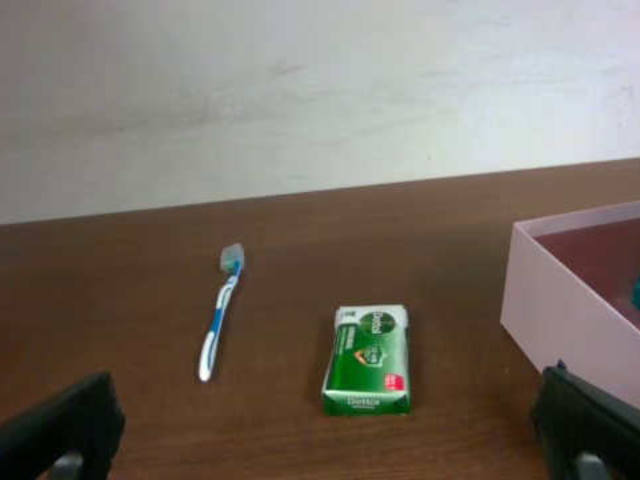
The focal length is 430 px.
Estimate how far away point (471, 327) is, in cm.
35.2
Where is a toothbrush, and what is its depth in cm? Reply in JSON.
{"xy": [232, 260], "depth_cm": 46.2}
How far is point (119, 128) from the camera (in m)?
0.576
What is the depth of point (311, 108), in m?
0.570
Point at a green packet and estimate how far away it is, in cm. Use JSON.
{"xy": [366, 382], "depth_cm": 28.1}
